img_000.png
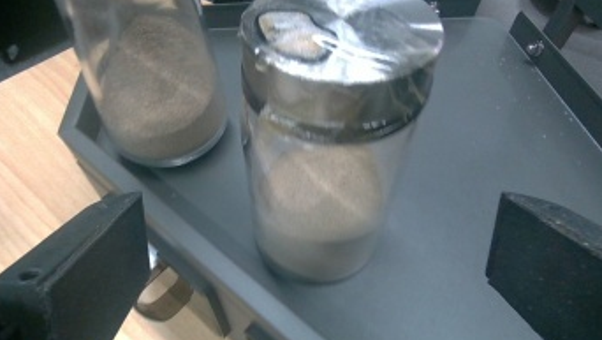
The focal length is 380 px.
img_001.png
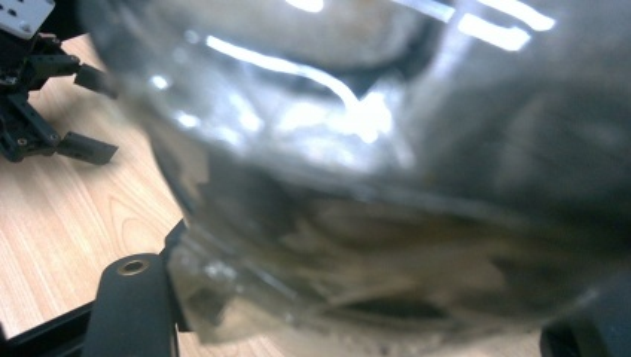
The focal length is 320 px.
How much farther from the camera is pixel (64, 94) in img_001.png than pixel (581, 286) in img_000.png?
27.1 centimeters.

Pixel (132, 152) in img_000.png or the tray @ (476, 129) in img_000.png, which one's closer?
Pixel (132, 152) in img_000.png.

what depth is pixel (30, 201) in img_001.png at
About 25.1 centimeters.

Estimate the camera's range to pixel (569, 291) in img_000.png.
About 7.3 centimeters.

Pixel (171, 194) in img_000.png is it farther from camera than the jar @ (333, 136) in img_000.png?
Yes.

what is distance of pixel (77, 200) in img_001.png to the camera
About 25.2 centimeters.

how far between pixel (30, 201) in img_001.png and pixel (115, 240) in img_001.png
About 8.7 centimeters.

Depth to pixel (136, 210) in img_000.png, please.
About 8.4 centimeters.

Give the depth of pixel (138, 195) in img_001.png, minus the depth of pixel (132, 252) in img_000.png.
17.3 centimeters.

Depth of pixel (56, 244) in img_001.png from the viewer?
About 22.7 centimeters.

